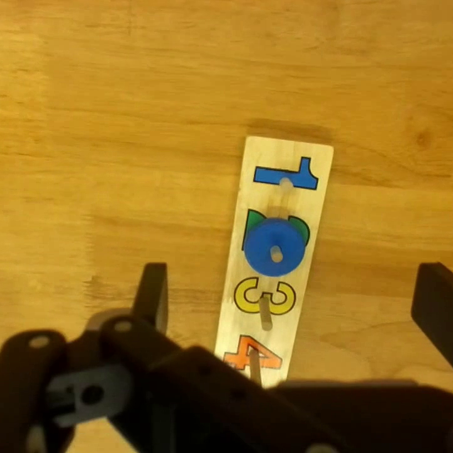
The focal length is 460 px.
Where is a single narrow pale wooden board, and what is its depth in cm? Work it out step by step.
Location: (284, 326)
Edge pixels: (228, 253), (309, 268)
Span in pixels = sqrt((309 - 228)**2 + (268 - 253)**2) = 82 px
Real span ~ 5.4 cm
Depth = focal length * real span / span in pixels = 460 * 5.4 / 82 = 30.3 cm
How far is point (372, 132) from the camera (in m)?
0.28
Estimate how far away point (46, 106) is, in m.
0.28
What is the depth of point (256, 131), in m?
0.28
